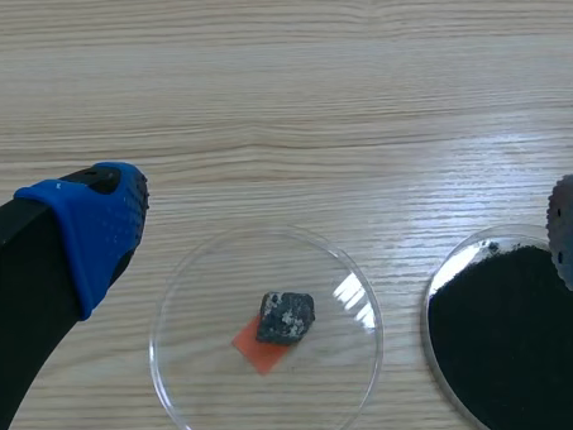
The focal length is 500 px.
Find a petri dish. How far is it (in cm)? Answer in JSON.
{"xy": [277, 417], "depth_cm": 18.5}
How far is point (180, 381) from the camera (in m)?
0.19
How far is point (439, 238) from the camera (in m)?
0.22
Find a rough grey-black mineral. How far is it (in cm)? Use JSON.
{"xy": [285, 313], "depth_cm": 18.5}
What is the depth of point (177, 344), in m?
0.20
